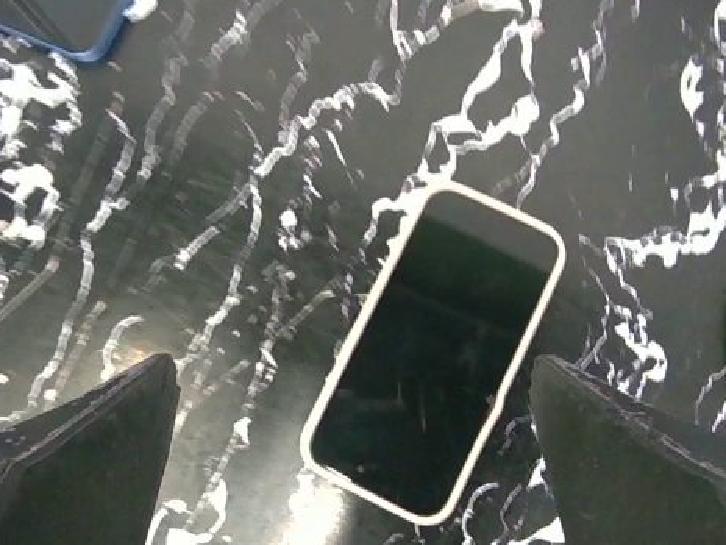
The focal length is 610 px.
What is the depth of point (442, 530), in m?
0.28
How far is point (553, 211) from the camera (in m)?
0.30
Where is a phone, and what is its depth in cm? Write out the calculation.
Pixel: (436, 353)
Opposite edges: (365, 498), (505, 203)
Size in the image = sqrt((505 - 365)^2 + (498 - 203)^2) = 327 px
True size: about 15.3 cm
Distance from the camera = focal length * true size / size in the image = 610 * 15.3 / 327 = 28.5 cm
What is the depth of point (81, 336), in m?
0.30
